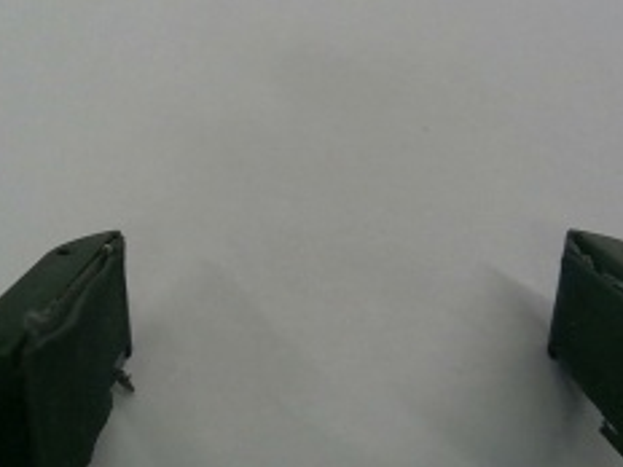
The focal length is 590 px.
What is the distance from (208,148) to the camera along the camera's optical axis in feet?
0.41

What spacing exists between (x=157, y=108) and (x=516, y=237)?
0.270 ft

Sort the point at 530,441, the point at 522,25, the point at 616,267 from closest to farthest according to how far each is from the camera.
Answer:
the point at 616,267 < the point at 530,441 < the point at 522,25

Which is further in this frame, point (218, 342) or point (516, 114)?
point (516, 114)

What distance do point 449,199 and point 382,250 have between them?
1.9cm

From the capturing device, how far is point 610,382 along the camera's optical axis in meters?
0.08

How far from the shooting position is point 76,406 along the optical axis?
0.239 ft

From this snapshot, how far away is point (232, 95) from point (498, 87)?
61mm

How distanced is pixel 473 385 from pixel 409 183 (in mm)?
43

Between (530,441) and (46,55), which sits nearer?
(530,441)

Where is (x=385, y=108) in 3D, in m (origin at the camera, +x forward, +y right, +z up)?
(0.132, 0.017, 0.028)

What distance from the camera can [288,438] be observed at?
0.10 metres

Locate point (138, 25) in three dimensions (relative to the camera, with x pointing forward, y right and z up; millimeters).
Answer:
(143, -43, 52)

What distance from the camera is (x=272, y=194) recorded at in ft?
0.40

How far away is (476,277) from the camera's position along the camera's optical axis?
0.11 metres

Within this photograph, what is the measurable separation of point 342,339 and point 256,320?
0.053 feet

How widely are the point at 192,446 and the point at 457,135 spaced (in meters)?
0.08

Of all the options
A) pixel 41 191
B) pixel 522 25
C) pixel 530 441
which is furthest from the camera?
pixel 522 25

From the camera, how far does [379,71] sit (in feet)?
0.45

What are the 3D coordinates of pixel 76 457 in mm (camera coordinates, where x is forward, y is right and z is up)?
(73, -30, -28)

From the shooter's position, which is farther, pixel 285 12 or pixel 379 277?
pixel 285 12

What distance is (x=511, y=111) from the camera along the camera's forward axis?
0.13 metres

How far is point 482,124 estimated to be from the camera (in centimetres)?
13.1
